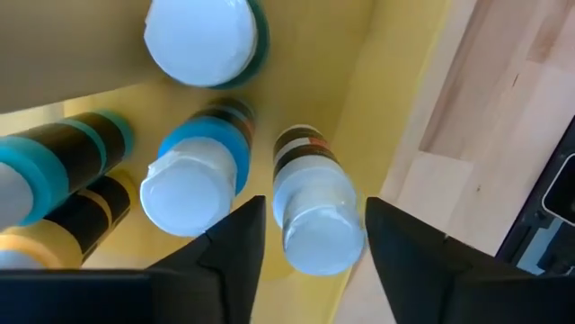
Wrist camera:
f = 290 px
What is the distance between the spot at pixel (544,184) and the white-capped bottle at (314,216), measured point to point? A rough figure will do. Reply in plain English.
Looks like 8 in.
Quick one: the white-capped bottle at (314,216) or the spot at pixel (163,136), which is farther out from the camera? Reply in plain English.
The spot at pixel (163,136) is the more distant one.
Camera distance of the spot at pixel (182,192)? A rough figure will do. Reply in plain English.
It's 3 in away.
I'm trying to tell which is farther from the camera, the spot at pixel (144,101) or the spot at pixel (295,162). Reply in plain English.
That's the spot at pixel (144,101).
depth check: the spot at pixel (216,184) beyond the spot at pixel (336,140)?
No
